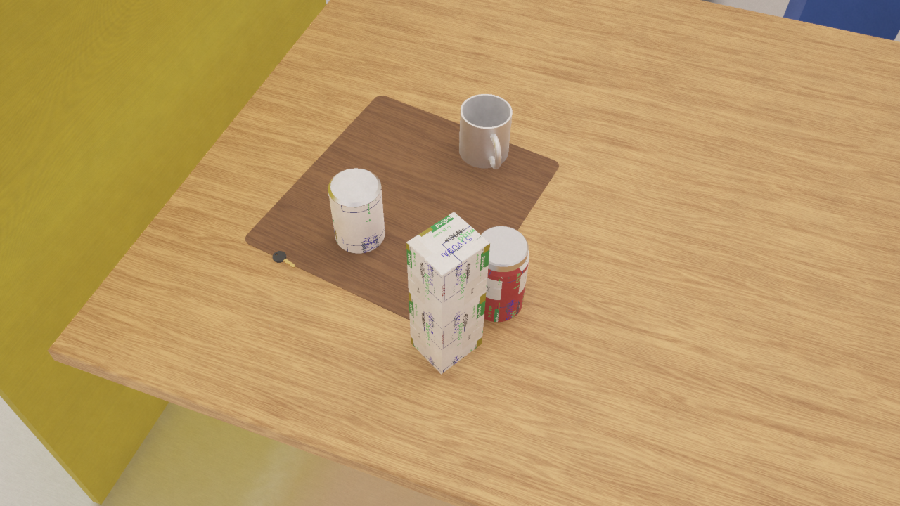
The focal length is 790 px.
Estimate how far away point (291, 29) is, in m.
1.81
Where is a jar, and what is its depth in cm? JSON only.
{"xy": [505, 273], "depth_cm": 100.7}
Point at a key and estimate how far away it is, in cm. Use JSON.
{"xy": [282, 258], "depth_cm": 115.5}
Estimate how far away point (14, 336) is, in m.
1.23
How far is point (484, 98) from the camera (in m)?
1.27
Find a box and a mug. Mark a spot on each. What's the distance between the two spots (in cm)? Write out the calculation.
Box: pixel (447, 290), depth ~ 90.4 cm
Mug: pixel (485, 140), depth ~ 123.3 cm
Offset across the image ~ 22.6 cm
Depth offset = 123.3 - 90.4 = 32.9 cm
Distance = sqrt(offset across the image**2 + depth offset**2) = sqrt(22.6**2 + 32.9**2) = 39.9 cm
